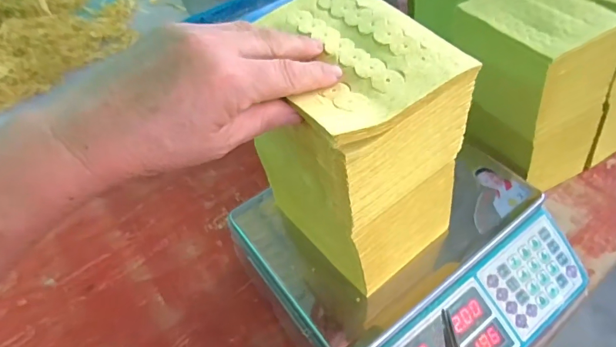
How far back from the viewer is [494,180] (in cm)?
46.0

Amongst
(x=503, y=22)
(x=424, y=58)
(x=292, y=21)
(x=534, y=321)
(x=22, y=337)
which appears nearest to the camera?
(x=424, y=58)

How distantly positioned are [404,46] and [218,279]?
1.297 ft

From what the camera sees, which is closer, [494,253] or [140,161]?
[140,161]

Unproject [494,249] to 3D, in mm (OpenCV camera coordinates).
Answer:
(203, 83, 419)

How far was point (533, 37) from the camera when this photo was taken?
1.448 ft

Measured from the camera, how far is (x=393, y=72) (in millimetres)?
269

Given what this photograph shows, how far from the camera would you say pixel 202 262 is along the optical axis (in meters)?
0.566

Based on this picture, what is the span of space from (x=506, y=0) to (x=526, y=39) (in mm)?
85

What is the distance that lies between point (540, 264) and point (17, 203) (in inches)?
18.22

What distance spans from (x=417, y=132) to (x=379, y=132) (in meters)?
0.041

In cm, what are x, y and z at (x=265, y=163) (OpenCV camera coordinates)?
(-4.3, -1.0, 43.5)

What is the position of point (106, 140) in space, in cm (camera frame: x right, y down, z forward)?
(-10.0, -1.6, 21.3)

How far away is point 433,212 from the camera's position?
385 millimetres

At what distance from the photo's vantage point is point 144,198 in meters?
0.657

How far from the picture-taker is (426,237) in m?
0.404

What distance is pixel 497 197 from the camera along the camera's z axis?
17.50 inches

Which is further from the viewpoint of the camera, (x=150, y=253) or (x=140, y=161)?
(x=150, y=253)

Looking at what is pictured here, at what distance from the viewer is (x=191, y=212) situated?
0.625 meters

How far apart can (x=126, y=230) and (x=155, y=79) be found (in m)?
0.467

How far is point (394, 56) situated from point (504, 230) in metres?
0.254

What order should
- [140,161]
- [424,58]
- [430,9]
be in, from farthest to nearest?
[430,9] > [424,58] > [140,161]
